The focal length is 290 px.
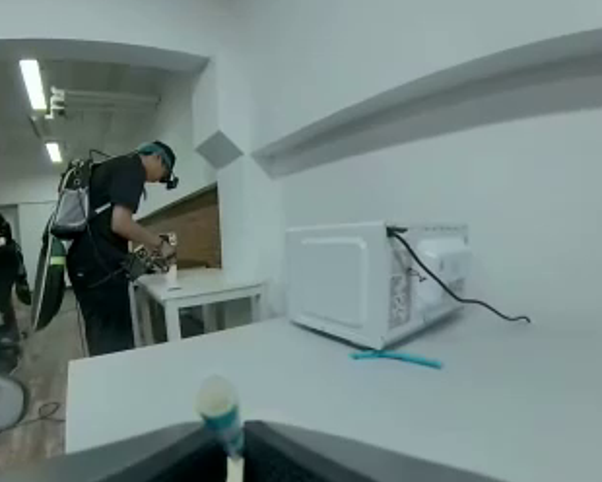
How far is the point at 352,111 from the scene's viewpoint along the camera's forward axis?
117.8 centimetres

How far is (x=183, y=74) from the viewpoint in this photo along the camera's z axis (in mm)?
2586

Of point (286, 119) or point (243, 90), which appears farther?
point (243, 90)

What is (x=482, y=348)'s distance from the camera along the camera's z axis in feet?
1.877

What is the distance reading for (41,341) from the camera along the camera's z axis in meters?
2.180

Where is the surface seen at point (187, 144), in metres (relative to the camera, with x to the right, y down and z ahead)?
(-1.030, -0.932, 2.575)

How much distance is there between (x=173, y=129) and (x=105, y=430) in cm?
311.5

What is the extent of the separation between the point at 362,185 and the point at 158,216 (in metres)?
3.243

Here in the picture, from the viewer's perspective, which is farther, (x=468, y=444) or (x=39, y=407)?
(x=39, y=407)

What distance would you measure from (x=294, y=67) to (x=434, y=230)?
1101 mm

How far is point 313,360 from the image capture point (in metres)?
0.533

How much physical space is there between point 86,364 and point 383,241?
0.623 meters

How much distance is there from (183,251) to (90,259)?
2007 mm

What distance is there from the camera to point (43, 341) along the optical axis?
2184 mm

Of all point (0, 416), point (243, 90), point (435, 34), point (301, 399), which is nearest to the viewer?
point (0, 416)

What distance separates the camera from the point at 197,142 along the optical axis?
1780mm

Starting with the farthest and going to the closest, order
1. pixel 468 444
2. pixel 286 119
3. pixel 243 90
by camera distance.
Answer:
pixel 243 90 > pixel 286 119 > pixel 468 444

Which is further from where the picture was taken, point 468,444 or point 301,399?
point 301,399

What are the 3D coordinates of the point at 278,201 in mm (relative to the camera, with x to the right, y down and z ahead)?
(-128, -237, 1745)

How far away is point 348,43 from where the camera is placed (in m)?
1.095

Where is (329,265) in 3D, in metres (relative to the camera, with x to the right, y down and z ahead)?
(0.060, 0.050, 0.627)

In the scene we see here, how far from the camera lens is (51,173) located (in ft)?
13.006

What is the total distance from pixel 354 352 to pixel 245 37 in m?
1.865
